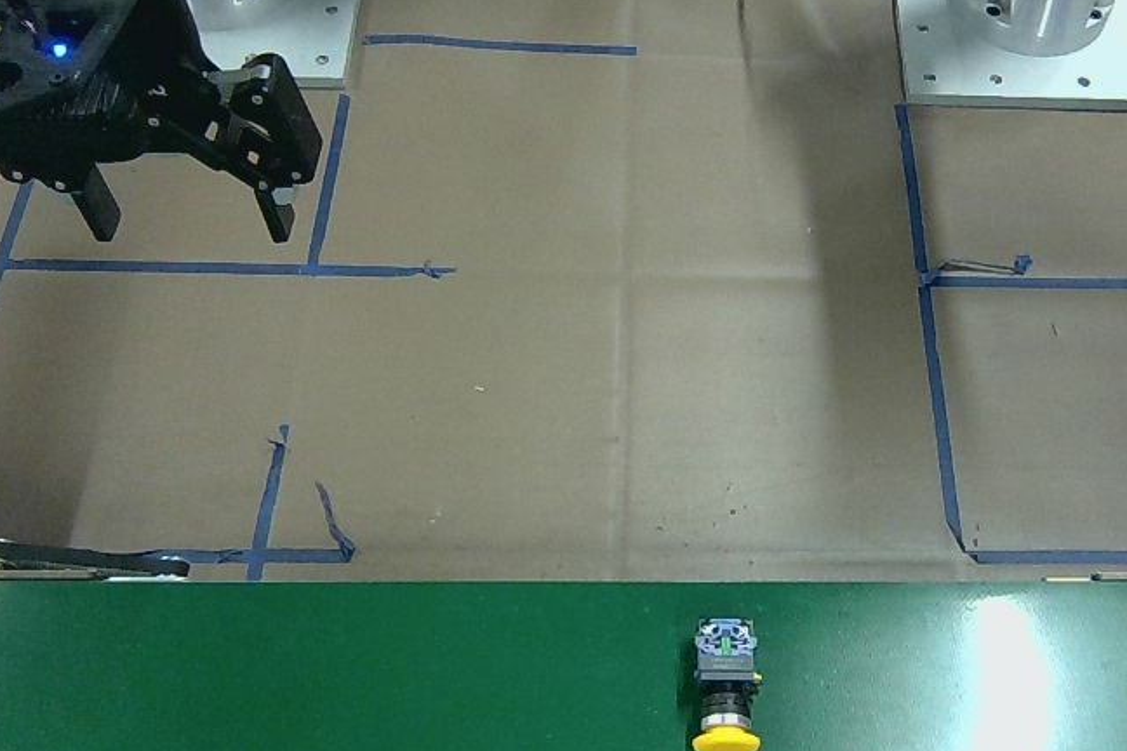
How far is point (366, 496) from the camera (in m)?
0.870
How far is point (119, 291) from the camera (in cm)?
94.3
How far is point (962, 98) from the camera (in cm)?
108.2
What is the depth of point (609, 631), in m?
0.757
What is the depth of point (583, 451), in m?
0.895
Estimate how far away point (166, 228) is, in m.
0.977
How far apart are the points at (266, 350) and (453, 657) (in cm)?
32.1
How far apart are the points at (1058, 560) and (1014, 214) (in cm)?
31.3
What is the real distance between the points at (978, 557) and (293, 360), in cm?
53.1
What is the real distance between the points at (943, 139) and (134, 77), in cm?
70.4
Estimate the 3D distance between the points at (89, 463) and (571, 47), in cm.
52.9
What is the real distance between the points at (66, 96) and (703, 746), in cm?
47.5
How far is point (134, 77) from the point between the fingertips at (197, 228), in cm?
13.2
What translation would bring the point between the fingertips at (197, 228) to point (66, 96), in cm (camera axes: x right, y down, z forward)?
2.5, -2.9, -17.5
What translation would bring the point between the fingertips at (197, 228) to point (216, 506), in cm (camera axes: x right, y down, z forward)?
-8.1, 17.0, 22.0
